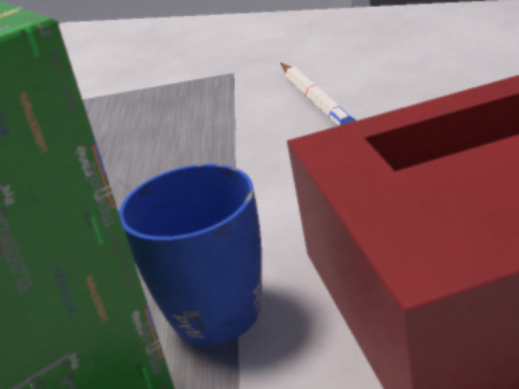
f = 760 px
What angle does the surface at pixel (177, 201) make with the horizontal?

87°.

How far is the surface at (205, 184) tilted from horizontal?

88°.

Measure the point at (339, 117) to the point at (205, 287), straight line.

6.4 inches.

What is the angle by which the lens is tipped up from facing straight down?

59°.

